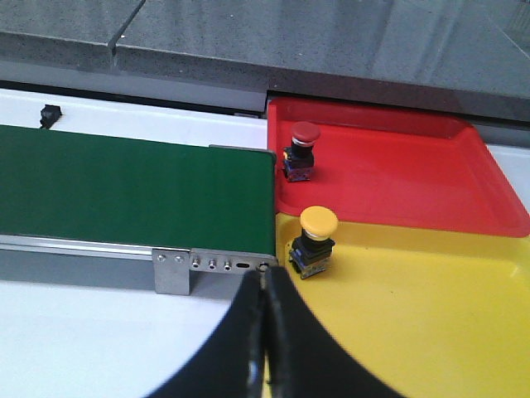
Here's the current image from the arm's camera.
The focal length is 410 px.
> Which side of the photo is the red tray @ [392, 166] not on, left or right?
left
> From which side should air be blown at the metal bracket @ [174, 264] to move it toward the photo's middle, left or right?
left
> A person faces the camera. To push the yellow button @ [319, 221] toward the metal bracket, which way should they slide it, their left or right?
right
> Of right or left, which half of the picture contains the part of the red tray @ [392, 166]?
right
